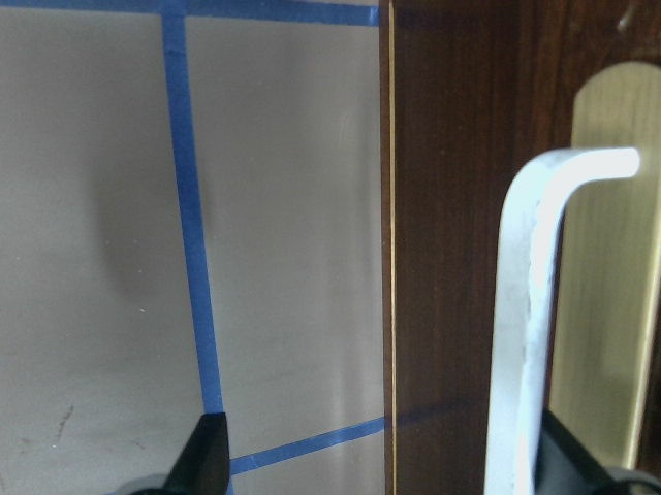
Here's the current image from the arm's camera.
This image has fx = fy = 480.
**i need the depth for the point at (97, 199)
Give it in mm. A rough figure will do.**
~217 millimetres

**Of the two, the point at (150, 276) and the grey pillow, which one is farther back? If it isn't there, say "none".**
none

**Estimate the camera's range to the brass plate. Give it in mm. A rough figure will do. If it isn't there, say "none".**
~127 millimetres

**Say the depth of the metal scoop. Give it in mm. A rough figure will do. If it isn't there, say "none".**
none

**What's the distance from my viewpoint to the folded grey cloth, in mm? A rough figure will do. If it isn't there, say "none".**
none

